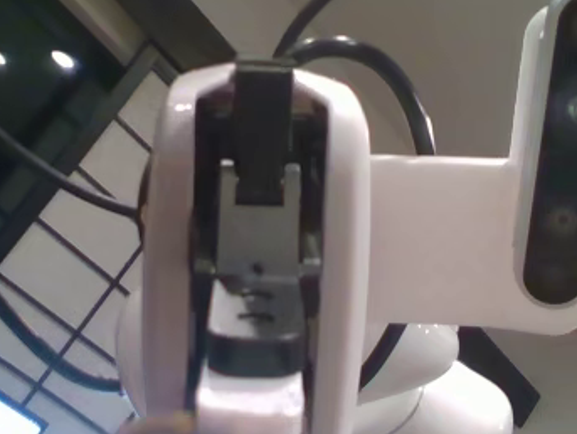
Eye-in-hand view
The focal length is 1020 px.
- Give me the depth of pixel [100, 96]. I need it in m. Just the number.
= 3.40
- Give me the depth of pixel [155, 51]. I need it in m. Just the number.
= 3.32
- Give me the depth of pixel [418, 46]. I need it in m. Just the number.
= 2.98
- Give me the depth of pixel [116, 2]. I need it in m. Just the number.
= 3.24
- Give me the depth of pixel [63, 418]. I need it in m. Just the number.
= 3.06
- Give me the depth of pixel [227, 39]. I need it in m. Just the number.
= 3.07
